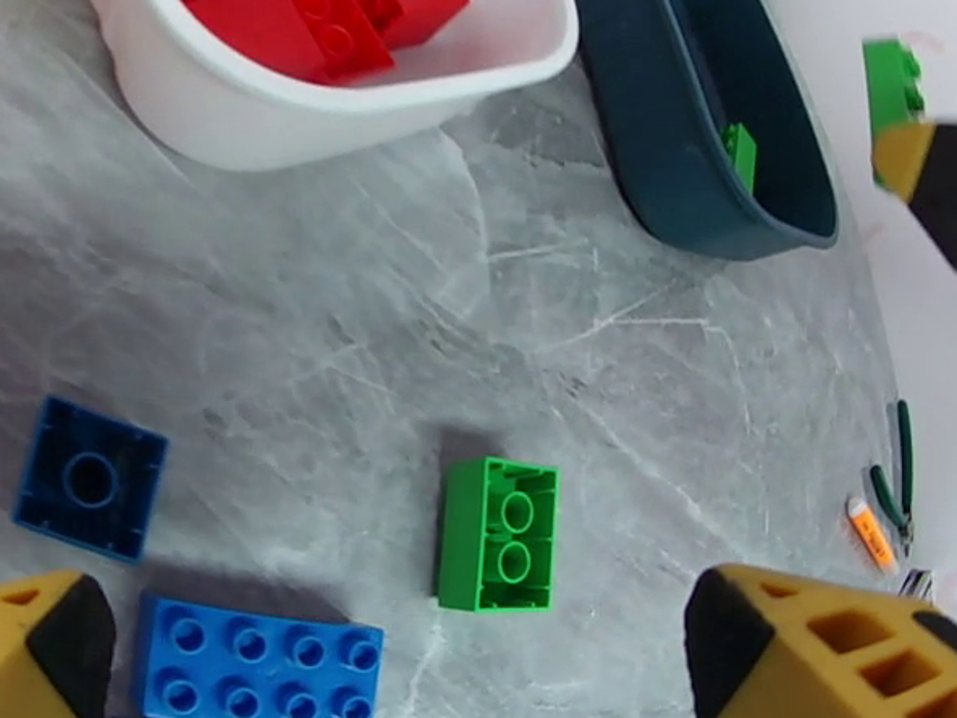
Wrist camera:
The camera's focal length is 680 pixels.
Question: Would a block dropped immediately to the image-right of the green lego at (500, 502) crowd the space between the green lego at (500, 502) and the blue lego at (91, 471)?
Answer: no

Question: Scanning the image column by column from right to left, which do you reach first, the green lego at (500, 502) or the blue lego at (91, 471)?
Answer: the green lego

